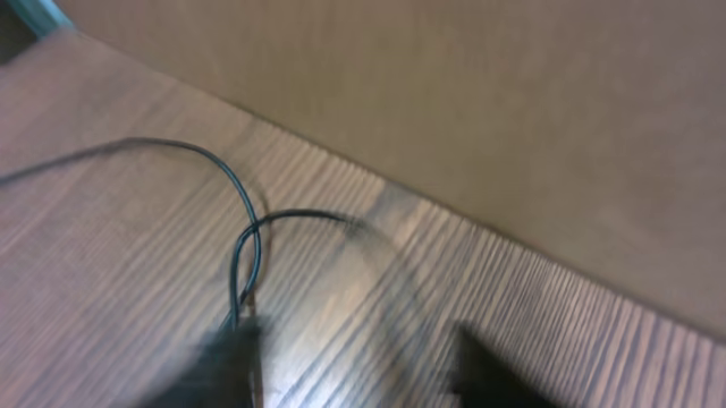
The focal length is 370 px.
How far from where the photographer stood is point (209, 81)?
0.959 feet

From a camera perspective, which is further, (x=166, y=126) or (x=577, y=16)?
(x=166, y=126)

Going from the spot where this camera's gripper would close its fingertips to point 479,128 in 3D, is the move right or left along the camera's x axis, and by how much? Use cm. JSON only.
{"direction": "right", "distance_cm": 5.6}

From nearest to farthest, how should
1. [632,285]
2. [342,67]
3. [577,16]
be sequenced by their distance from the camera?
[577,16], [342,67], [632,285]

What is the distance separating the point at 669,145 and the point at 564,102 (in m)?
0.038

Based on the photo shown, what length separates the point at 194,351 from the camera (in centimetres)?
22.1

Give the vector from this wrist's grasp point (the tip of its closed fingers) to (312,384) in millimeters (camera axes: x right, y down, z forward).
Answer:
(-27, 69, 114)

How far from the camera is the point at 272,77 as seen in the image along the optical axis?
23.6 centimetres

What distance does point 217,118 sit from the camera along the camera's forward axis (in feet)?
0.987

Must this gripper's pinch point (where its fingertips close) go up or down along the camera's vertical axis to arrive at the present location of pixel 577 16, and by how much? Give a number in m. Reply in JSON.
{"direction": "up", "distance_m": 0.091}

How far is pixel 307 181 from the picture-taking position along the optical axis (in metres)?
0.269

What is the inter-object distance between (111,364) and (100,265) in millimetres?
68

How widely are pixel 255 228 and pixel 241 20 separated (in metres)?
0.130

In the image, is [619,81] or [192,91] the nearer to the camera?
[619,81]

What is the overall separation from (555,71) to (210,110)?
10.37 inches

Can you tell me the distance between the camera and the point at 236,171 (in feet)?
0.907

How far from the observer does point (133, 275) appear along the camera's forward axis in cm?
24.5

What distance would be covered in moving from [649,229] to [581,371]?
91mm

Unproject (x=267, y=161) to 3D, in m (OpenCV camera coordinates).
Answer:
(-0.070, -0.031, 0.279)

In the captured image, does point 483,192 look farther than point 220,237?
No

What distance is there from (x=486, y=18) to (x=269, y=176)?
0.620 ft

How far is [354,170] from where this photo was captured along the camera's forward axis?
0.271 metres

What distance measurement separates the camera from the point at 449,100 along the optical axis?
6.59 inches

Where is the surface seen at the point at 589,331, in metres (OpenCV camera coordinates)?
(0.134, 0.075, 0.212)

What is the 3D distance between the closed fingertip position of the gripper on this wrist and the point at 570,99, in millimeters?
112

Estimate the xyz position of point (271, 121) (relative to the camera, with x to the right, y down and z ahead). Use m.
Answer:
(-0.069, -0.064, 0.290)

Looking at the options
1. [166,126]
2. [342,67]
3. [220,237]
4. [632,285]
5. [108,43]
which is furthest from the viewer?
[108,43]
